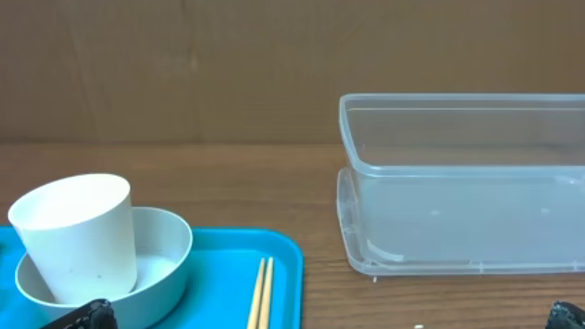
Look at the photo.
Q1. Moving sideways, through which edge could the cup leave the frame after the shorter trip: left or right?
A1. left

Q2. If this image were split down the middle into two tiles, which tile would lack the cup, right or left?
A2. right

